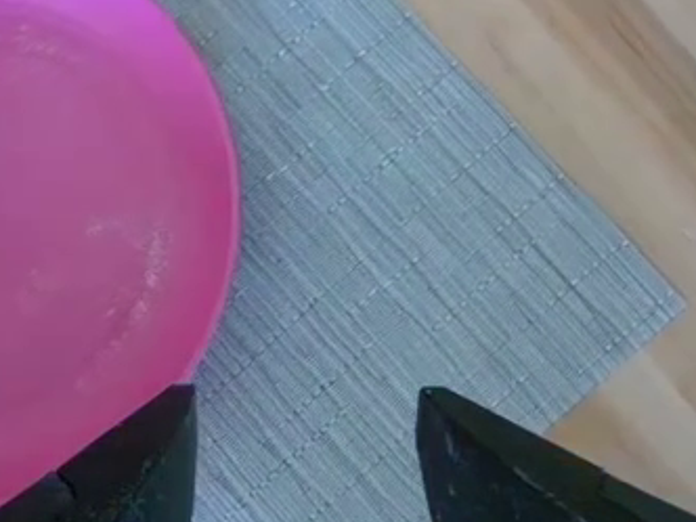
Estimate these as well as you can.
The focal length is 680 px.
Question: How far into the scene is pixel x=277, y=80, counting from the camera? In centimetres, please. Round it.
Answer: I'd estimate 24 centimetres.

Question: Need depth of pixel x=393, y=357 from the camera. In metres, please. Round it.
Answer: The camera is 0.24 metres from pixel x=393, y=357.

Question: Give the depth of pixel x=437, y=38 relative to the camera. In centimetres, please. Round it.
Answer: The depth is 25 centimetres.

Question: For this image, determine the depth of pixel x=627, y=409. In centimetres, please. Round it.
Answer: Its depth is about 24 centimetres.

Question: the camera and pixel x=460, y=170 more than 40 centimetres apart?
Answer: no

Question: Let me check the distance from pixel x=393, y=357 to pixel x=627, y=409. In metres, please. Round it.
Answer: Close to 0.08 metres.

